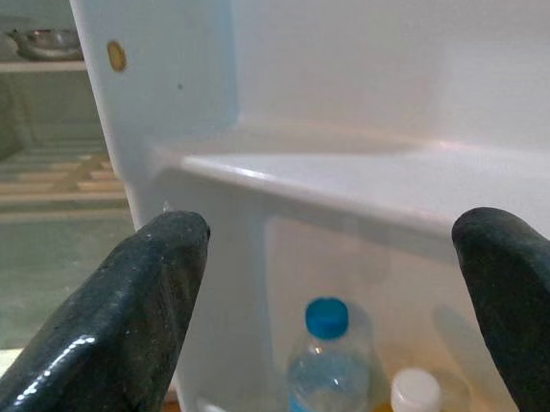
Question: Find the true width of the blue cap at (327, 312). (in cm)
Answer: 2.8 centimeters.

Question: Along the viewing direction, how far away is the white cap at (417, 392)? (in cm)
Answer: 22.0 centimeters.

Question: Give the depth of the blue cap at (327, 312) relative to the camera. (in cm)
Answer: 26.2 centimeters.

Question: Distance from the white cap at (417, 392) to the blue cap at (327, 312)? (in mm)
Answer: 72 millimeters.

